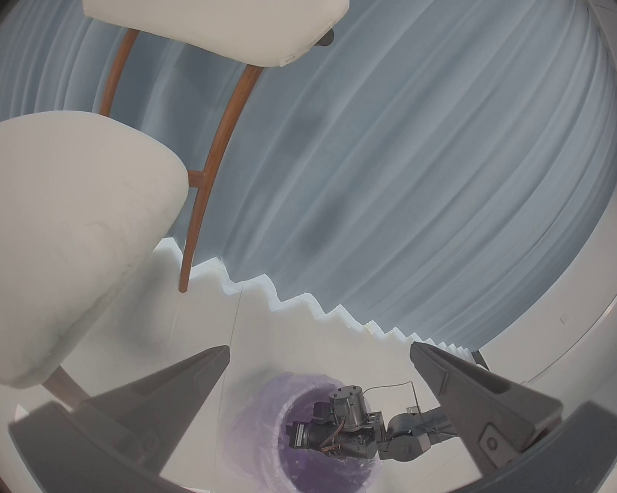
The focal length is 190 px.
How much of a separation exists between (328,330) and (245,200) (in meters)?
0.598

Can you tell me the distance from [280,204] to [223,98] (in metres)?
0.312

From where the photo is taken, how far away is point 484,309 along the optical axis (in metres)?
0.946

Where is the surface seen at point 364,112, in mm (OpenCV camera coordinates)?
(132, -326, 408)

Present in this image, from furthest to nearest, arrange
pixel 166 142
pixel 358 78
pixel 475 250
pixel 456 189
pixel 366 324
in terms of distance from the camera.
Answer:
1. pixel 366 324
2. pixel 475 250
3. pixel 456 189
4. pixel 166 142
5. pixel 358 78

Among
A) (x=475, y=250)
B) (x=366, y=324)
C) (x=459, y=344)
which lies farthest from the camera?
(x=459, y=344)

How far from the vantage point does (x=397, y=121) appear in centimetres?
43.3

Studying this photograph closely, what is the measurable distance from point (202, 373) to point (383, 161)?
54.5 centimetres

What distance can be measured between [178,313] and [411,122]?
82.5 centimetres

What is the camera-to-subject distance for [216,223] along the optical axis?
0.550 metres

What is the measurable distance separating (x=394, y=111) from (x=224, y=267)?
747 mm

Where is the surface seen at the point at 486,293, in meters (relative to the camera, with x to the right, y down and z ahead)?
(1.031, 0.269, 0.855)

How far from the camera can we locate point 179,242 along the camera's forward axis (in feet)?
2.001

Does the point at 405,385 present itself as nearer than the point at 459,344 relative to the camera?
Yes

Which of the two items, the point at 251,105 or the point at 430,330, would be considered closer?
the point at 251,105

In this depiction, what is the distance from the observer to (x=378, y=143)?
1.548ft

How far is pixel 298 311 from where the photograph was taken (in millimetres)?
765

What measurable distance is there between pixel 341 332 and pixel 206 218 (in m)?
0.695

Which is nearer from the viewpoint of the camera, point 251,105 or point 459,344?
point 251,105

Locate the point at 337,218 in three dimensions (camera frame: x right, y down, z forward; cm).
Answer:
(8.3, -8.0, 55.6)

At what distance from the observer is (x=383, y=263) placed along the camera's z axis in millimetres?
653

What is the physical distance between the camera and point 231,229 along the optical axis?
0.621 m

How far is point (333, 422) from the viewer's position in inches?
9.76
